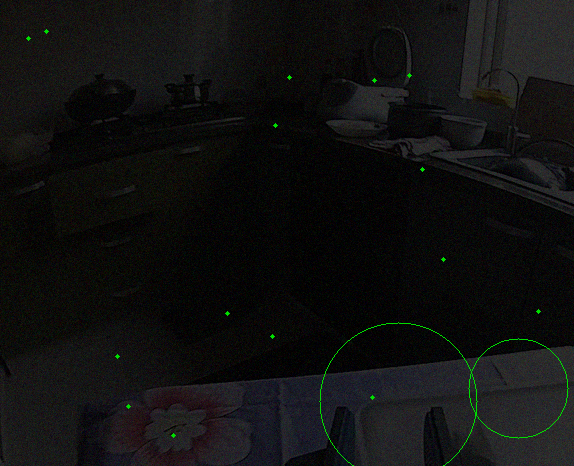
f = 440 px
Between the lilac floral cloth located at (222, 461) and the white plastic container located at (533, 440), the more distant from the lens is the lilac floral cloth.
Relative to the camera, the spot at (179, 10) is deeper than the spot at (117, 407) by 1.57 m.
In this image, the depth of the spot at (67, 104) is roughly 1.63 m.
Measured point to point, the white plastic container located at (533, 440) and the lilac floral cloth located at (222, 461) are 0.27 m apart.
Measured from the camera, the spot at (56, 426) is 1.30 m away.
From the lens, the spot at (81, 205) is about 1.45 m away.
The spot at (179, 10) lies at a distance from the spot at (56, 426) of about 1.93 m.
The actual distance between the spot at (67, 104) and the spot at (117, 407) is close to 1.60 m.
